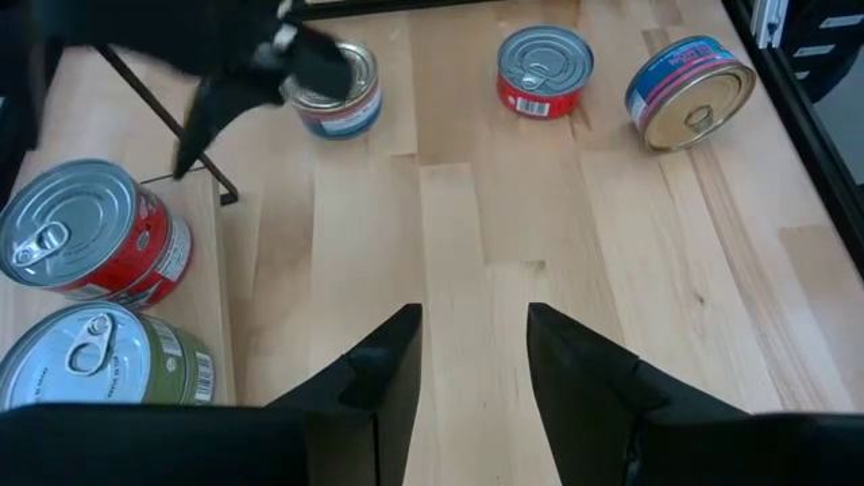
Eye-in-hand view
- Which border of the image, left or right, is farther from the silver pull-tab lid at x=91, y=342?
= right
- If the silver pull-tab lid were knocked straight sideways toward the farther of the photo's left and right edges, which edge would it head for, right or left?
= right
